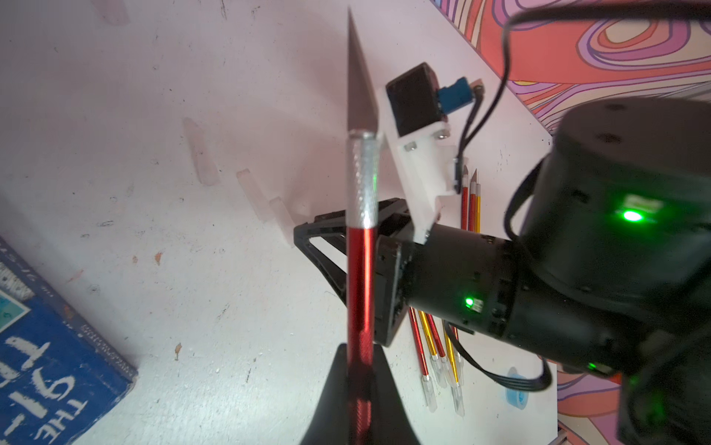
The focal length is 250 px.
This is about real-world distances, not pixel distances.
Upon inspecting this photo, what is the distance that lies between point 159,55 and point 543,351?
308 mm

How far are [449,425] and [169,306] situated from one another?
37.7cm

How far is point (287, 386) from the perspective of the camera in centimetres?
21.9

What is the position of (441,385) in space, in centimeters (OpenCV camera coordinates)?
(11.5, 21.2, 33.7)

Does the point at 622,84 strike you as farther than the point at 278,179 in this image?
Yes

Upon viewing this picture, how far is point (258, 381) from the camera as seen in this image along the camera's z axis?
20.5 centimetres

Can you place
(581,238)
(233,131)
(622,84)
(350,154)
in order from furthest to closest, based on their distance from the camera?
(622,84) > (233,131) > (581,238) > (350,154)

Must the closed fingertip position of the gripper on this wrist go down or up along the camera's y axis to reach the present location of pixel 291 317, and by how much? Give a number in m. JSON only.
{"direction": "down", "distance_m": 0.033}

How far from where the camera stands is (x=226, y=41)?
209mm

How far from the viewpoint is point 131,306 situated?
0.163 meters

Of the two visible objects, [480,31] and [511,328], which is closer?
[511,328]

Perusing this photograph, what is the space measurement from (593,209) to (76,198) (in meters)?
0.267

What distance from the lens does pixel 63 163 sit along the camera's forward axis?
5.89 inches

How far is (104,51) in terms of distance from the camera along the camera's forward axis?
164 mm

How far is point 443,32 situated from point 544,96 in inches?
14.75

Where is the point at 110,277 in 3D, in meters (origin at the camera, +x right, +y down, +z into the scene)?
(-0.157, 0.035, 0.158)

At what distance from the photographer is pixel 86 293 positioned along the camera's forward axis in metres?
0.151

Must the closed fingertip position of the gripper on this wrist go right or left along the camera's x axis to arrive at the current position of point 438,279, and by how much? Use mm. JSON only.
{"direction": "right", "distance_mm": 50}

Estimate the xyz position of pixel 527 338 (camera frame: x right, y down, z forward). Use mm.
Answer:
(93, 61, 136)

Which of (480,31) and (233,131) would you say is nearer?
(233,131)

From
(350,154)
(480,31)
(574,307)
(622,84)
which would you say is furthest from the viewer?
(622,84)

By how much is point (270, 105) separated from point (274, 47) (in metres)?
0.055

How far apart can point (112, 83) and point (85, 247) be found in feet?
0.333

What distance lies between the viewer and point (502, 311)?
0.457ft

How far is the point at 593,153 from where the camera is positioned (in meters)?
0.090

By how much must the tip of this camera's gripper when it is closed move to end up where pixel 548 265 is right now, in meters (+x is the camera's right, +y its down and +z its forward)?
(0.090, -0.030, 0.022)

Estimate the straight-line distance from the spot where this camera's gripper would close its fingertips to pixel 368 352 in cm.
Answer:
2.7
